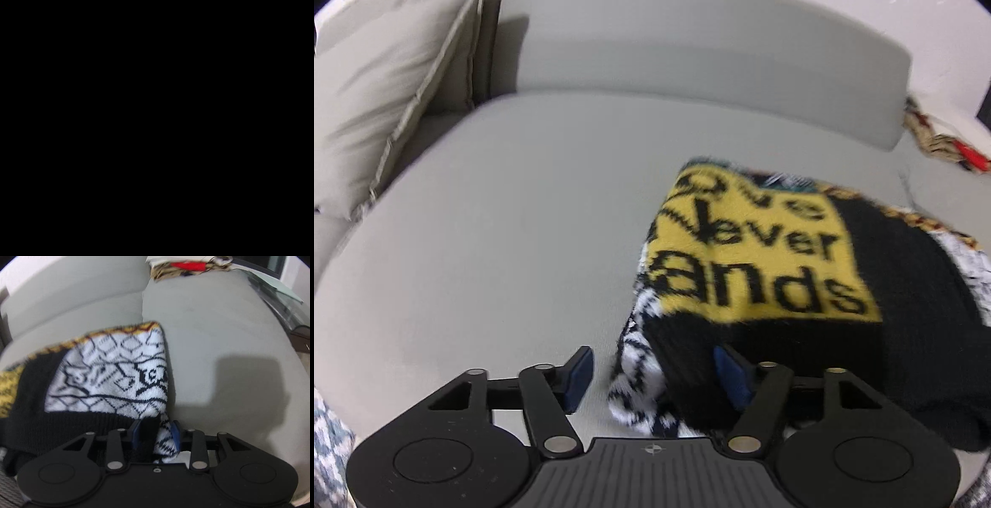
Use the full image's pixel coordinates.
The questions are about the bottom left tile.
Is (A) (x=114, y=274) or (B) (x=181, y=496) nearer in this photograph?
(B) (x=181, y=496)

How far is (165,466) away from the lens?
0.058 metres

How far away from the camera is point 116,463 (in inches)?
2.26

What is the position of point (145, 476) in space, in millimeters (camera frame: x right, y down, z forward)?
(-5, 35, 52)

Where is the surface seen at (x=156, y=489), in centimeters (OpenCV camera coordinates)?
(0.0, 3.6, 4.4)

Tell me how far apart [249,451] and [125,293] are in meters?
0.520

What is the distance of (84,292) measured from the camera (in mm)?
376

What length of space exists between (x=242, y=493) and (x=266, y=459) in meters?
0.028

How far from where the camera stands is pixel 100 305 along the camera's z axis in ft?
1.332

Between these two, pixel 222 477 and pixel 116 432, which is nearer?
pixel 222 477

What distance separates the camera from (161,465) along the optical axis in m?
0.059

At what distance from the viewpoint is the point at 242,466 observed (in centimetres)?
5.1

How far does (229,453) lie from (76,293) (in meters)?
0.592

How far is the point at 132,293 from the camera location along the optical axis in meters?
0.402

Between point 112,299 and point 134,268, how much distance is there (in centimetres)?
13.5

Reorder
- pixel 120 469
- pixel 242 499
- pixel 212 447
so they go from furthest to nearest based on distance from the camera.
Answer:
pixel 212 447 > pixel 120 469 > pixel 242 499

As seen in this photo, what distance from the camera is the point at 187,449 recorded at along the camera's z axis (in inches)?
3.61
